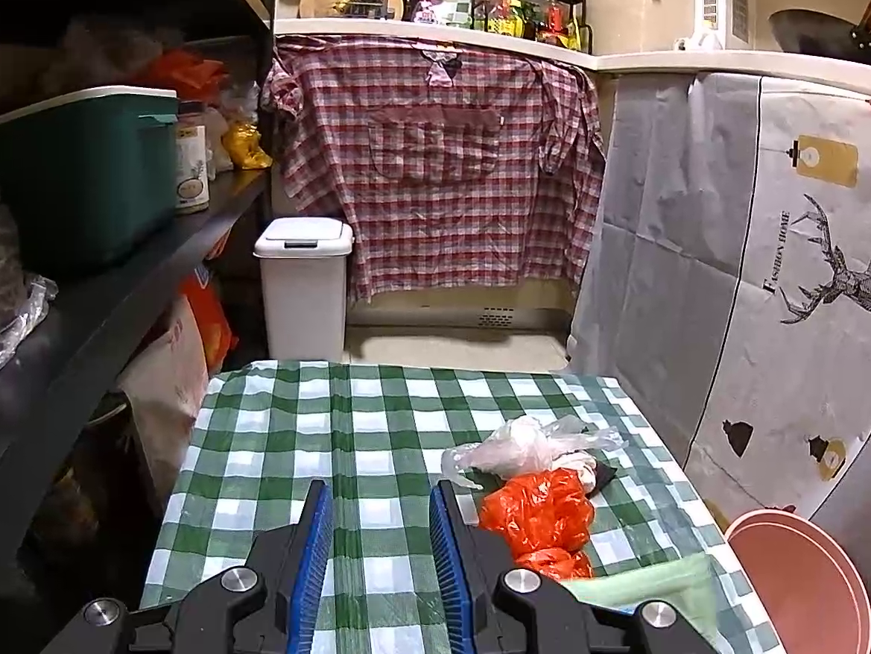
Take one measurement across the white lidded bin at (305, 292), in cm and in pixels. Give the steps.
Actual span ≈ 17.3 cm
Edge pixels: (262, 287), (346, 290)
Span in pixels = √((346 − 262)² + (290 − 287)²) = 84 px
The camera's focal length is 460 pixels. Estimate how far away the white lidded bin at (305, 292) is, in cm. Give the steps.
Distance from the camera = focal length × actual span ÷ span in pixels = 460 × 17.3 ÷ 84 = 94.7 cm
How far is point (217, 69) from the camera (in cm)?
59.4
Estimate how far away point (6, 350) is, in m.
0.218
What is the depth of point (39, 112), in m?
0.247
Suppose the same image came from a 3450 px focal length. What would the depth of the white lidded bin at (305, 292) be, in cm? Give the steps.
Distance from the camera = focal length × actual span ÷ span in pixels = 3450 × 17.3 ÷ 84 = 710.5 cm
